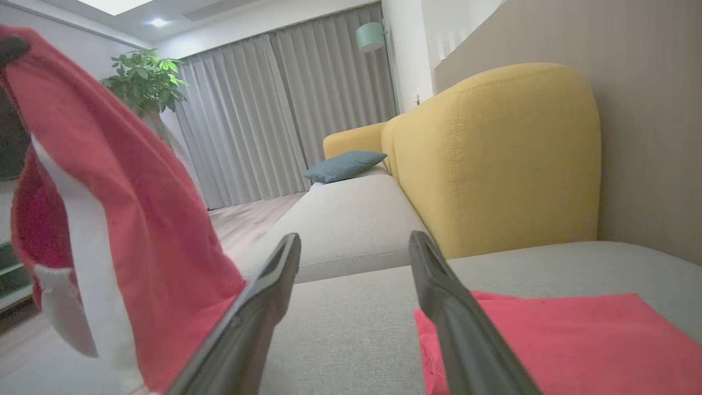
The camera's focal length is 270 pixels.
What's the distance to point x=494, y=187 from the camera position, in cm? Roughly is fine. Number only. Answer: 52
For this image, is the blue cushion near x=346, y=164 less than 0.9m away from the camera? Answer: No.
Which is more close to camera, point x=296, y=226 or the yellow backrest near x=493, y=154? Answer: yellow backrest near x=493, y=154
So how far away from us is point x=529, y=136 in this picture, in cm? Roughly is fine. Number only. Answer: 49
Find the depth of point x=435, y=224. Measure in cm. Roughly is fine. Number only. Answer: 68
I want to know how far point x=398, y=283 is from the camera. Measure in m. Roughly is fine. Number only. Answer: 0.42
